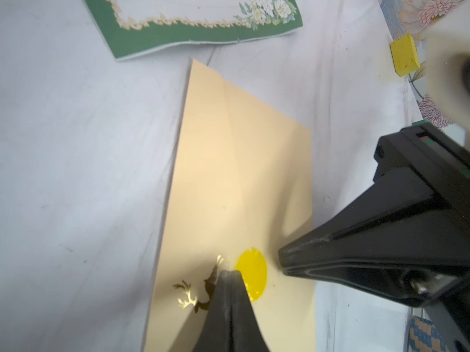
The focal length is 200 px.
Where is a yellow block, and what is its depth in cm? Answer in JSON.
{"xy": [404, 55], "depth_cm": 37.1}
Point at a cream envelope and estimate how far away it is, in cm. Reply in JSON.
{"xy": [241, 182], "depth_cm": 11.3}
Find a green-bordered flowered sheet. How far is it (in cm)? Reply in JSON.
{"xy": [196, 33], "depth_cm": 11.2}
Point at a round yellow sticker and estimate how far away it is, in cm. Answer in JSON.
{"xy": [253, 274], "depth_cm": 10.8}
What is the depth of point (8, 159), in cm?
6.1
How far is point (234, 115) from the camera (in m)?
0.12
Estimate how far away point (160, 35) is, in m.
0.10
